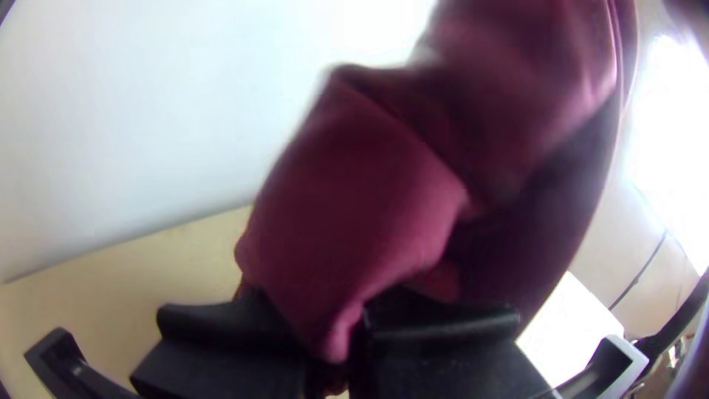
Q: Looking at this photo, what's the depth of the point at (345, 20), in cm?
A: 44.0 cm
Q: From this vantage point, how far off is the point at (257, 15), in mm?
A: 342 mm
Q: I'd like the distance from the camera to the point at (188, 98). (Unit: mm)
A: 360 mm
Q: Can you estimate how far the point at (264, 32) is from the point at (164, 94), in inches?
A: 8.2 in
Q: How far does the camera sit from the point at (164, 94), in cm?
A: 32.8 cm
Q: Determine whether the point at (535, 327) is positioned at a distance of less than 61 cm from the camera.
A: yes
